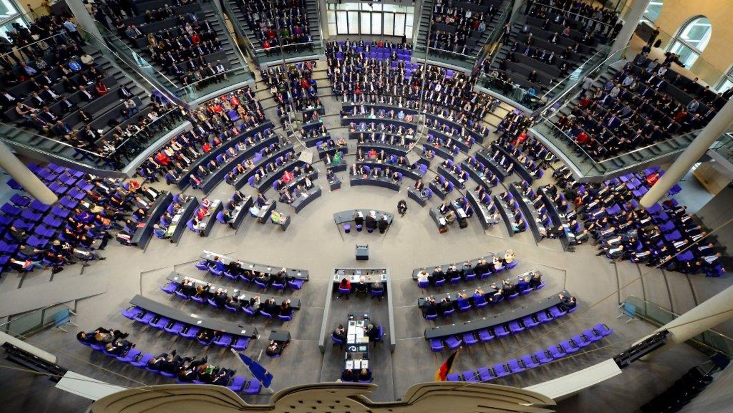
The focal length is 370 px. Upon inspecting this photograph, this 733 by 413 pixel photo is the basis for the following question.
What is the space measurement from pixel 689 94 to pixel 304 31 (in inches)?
861

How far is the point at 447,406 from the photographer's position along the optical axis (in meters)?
4.48

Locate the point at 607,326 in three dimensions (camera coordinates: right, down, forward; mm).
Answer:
(9148, 4560, 14039)

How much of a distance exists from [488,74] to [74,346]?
23215mm

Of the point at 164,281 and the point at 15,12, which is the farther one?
the point at 15,12

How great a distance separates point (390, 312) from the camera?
45.8 ft

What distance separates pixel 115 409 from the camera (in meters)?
4.28

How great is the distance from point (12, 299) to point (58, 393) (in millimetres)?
5182

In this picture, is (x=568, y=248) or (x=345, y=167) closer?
(x=568, y=248)

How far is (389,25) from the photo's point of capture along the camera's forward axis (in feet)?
97.5

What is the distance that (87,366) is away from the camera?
13.0 metres

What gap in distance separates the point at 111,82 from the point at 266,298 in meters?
13.9

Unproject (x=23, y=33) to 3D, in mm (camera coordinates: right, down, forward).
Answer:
(-16139, -8123, 17438)

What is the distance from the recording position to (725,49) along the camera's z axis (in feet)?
57.1

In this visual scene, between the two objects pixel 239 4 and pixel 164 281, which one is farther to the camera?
pixel 239 4

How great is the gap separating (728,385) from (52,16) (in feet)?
102

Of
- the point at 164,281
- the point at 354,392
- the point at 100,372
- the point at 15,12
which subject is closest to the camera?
the point at 354,392

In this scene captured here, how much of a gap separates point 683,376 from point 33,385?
69.9ft

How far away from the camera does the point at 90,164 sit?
15453 mm

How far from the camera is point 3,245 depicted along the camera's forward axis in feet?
50.6

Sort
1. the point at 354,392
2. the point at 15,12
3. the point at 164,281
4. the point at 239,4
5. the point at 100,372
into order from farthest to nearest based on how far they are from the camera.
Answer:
the point at 239,4 > the point at 15,12 > the point at 164,281 > the point at 100,372 > the point at 354,392

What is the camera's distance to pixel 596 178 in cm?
1628

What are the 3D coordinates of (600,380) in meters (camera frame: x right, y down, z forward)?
(6.39, 4.73, 10.09)
